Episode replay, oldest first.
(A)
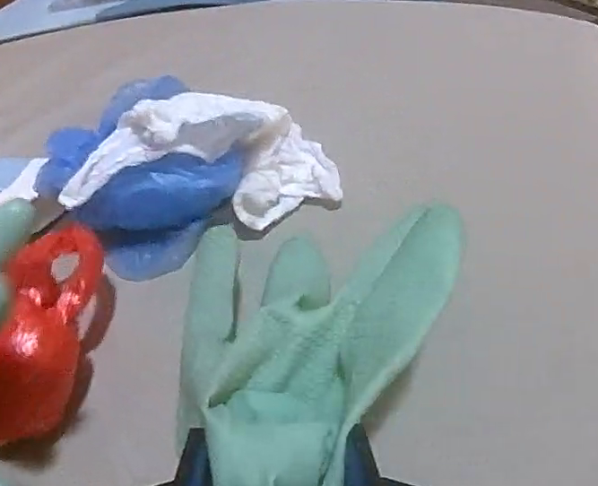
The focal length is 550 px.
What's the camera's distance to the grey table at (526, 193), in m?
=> 0.229
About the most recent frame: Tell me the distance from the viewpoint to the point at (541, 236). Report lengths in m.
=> 0.209
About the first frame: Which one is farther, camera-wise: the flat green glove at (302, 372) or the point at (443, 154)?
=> point at (443, 154)
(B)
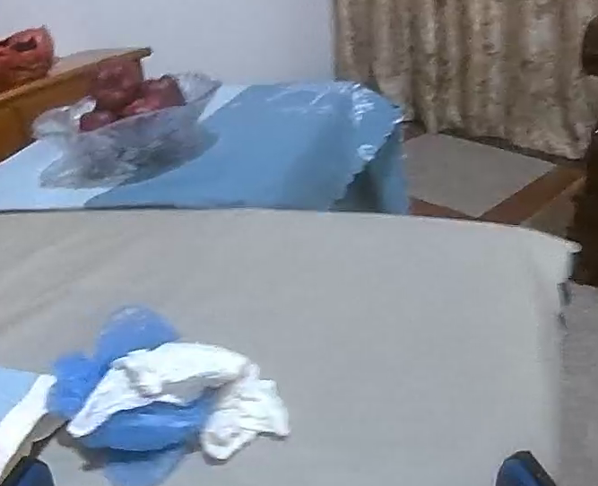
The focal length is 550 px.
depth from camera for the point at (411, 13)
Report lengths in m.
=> 2.230
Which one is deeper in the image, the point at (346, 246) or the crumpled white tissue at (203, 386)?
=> point at (346, 246)
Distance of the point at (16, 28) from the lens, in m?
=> 1.538
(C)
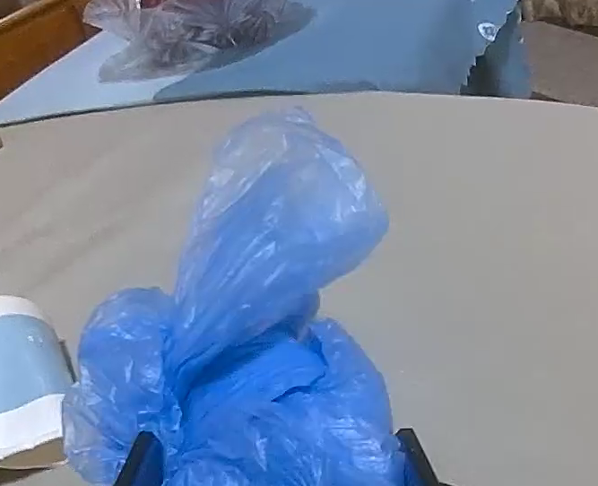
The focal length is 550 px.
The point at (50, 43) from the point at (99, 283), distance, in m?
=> 1.086
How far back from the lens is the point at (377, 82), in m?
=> 0.419
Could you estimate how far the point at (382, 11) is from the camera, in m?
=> 0.583
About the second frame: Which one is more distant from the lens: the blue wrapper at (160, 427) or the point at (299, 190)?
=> point at (299, 190)
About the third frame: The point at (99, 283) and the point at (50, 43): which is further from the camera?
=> point at (50, 43)
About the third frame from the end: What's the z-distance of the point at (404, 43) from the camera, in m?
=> 0.358
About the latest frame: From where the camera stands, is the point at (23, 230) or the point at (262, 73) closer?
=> point at (23, 230)
